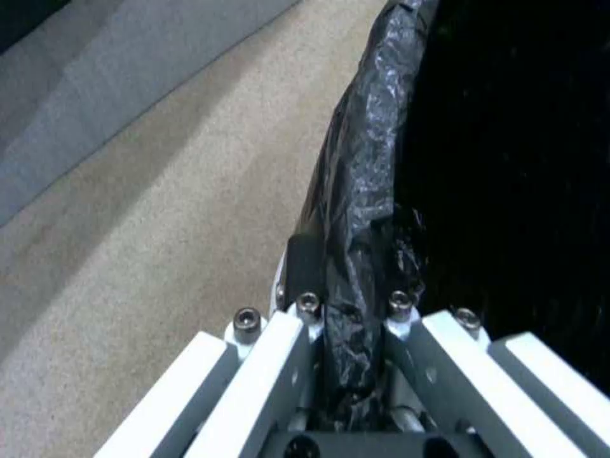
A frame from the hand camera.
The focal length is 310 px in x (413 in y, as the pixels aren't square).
Question: Tell me the distance between the camera and pixel x=5, y=230. Give it in cm. Return JSON.
Answer: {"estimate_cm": 43.1}

Question: Depth reading at pixel x=251, y=339? Give it in cm. Return JSON.
Answer: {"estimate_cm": 9.2}

Question: Depth of pixel x=198, y=81 from the viewer? Give it in cm. Return JSON.
Answer: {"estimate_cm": 54.7}

